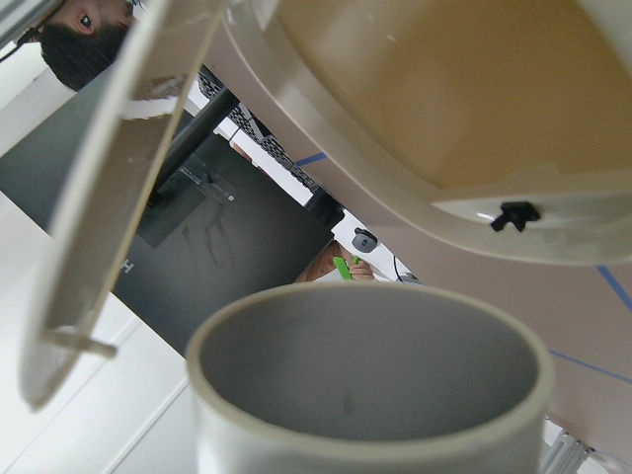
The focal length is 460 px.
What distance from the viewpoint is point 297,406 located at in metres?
0.146

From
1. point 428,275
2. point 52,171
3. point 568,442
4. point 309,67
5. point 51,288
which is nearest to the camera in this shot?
point 51,288

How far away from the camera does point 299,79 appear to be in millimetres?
172

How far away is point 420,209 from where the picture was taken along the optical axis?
18.0 centimetres

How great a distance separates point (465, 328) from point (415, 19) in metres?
0.123

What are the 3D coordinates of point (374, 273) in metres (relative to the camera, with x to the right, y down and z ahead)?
(0.186, 0.121, 1.475)

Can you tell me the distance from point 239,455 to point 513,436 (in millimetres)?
52

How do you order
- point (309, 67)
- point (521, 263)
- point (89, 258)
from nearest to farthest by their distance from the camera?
point (89, 258) → point (309, 67) → point (521, 263)

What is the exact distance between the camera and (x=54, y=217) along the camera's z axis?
76.0cm

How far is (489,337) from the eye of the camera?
13.1 cm

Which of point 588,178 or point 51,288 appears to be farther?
point 588,178

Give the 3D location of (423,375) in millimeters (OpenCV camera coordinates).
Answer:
(34, 44, 145)

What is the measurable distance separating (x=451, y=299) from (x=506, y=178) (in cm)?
4.3

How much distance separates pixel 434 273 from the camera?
699mm

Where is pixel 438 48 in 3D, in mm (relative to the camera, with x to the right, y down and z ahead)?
(49, -75, 183)

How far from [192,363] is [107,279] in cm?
4.5

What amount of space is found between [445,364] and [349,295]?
3.7 cm

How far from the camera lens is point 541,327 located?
576 mm

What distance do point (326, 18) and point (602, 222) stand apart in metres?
0.119

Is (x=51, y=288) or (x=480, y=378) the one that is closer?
(x=51, y=288)

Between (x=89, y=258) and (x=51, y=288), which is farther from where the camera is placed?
(x=89, y=258)

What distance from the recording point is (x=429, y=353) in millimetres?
143

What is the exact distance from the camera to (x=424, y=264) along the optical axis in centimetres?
69.7
